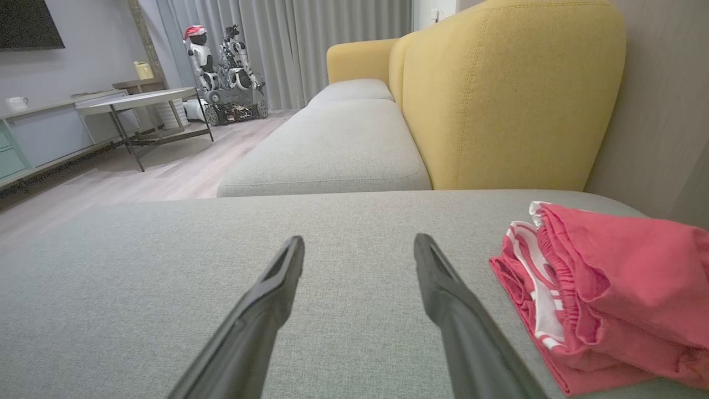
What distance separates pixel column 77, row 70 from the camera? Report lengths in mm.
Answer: 2228 mm.
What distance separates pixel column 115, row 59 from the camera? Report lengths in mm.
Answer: 2576 mm.
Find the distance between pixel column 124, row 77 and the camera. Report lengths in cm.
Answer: 268.8 cm.
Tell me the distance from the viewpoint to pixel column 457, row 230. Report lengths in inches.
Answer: 14.2 in.
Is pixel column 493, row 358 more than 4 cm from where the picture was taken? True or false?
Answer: True.
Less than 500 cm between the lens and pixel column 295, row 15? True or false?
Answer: True.
